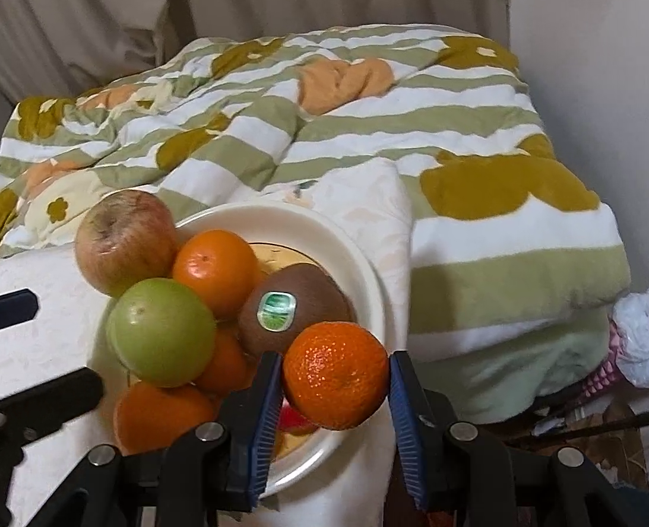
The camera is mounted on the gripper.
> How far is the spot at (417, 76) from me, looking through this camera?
708 mm
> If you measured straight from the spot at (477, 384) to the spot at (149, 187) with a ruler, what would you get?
696 mm
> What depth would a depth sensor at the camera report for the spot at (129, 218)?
193 mm
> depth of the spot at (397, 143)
593 mm
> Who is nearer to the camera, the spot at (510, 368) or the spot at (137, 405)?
The spot at (137, 405)
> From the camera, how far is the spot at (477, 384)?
451 mm
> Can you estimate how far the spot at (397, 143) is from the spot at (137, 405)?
559 mm
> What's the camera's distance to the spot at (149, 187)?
683 mm
